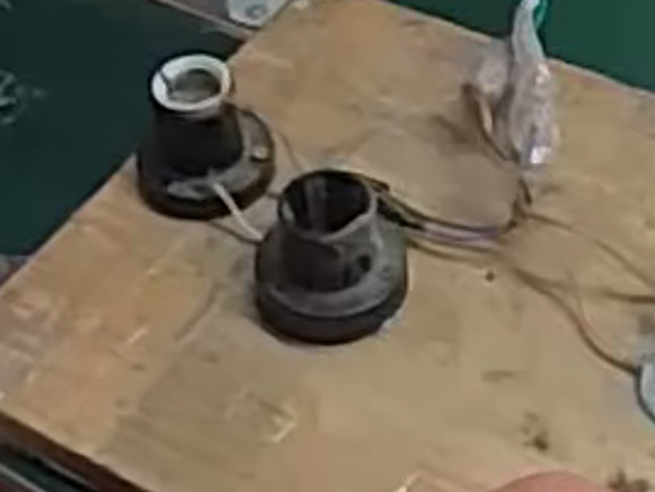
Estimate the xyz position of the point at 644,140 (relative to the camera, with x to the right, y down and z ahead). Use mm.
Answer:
(133, -45, 608)

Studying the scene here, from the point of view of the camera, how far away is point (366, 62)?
66.2 centimetres

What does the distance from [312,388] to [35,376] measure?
109 millimetres

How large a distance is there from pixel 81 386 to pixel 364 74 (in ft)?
0.663

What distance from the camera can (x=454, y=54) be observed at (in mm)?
657

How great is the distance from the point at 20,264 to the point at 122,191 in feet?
0.178

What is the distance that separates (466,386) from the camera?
1.765 feet

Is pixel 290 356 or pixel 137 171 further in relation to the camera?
pixel 137 171

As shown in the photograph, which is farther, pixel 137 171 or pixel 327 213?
pixel 137 171

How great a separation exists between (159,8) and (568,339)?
0.942ft

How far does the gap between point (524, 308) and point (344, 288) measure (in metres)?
0.071

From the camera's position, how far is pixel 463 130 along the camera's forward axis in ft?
2.055

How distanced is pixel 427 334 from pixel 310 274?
0.167 ft

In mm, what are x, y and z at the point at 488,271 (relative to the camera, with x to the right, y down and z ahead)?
(64, 10, 569)

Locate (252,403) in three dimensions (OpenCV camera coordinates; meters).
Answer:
(-0.028, 0.059, 0.538)

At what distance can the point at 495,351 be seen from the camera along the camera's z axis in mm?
544

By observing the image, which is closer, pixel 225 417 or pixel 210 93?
pixel 225 417

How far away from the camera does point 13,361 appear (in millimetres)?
563

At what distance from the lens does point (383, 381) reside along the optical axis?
0.544 metres

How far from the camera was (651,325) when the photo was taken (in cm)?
55.1

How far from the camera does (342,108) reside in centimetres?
64.4
